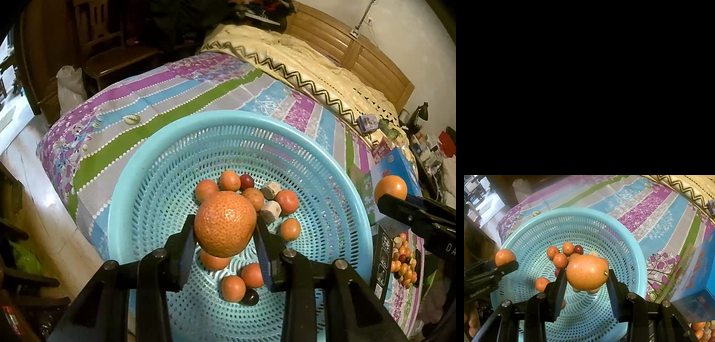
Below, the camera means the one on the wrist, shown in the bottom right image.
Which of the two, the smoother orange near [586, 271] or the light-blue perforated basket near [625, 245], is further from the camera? light-blue perforated basket
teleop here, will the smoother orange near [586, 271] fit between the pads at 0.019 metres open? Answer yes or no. No.
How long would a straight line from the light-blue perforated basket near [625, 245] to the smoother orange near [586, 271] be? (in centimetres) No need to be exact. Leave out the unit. 16
